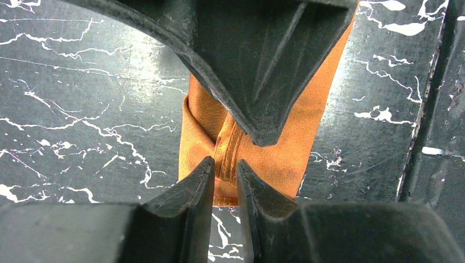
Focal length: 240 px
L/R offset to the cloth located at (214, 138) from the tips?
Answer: Left: 0.008 meters
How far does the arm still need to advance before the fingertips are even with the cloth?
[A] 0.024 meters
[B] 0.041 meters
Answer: [A] 0.024 meters
